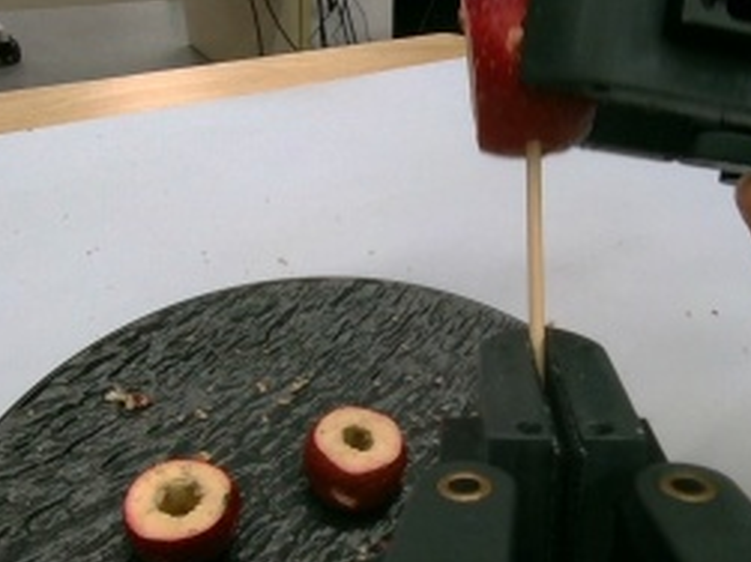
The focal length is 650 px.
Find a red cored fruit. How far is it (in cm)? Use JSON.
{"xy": [184, 503], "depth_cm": 17.7}
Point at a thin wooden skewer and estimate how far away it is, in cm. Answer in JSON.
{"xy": [534, 144], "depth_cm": 10.6}
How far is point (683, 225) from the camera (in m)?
0.382
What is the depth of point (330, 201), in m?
0.339
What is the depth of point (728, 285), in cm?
34.4
